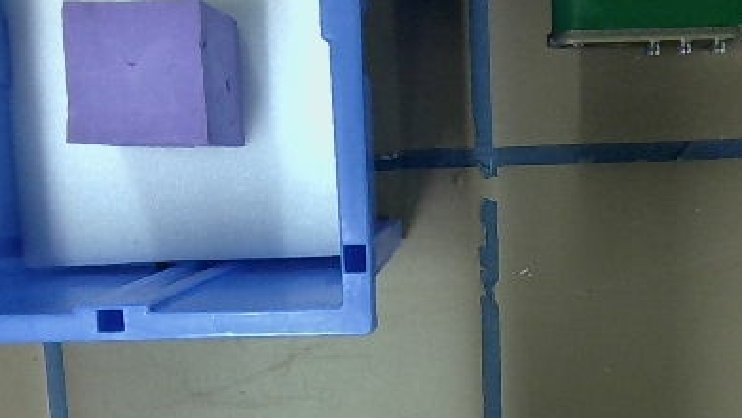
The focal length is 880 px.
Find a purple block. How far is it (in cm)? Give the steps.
Pixel: (152, 67)
Edge pixels: (67, 73), (238, 73)
Apparent span = 238 − 67 = 171 px
Physical span ≈ 7.4 cm
Distance = focal length × physical span ÷ apparent span = 880 × 7.4 ÷ 171 = 38.1 cm
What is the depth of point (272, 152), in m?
0.428
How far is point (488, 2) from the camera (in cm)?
44.4
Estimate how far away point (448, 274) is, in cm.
46.8
